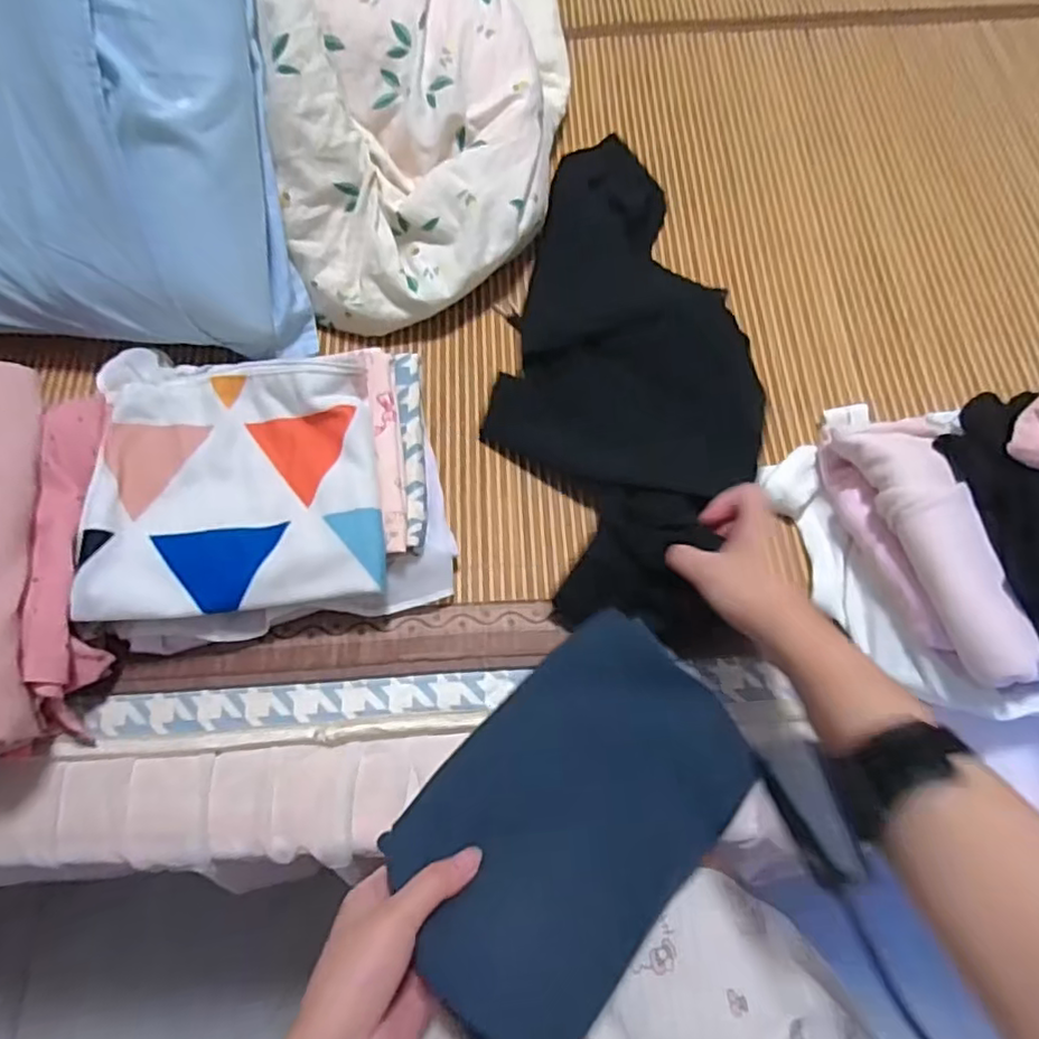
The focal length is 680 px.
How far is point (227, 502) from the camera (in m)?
0.484
